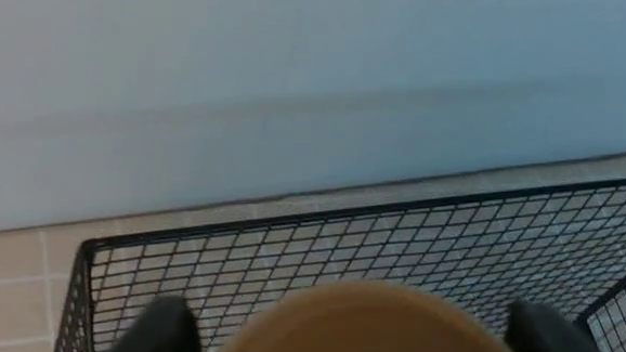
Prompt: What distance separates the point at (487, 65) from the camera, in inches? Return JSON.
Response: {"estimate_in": 24.0}

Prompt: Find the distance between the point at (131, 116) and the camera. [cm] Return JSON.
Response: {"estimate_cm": 55.4}

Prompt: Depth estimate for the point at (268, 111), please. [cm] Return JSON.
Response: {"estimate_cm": 58.8}

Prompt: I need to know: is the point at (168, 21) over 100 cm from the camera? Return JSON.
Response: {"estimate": false}

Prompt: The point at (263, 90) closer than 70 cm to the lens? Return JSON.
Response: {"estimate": true}

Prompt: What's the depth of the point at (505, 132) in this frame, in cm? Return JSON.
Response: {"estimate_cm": 69.3}

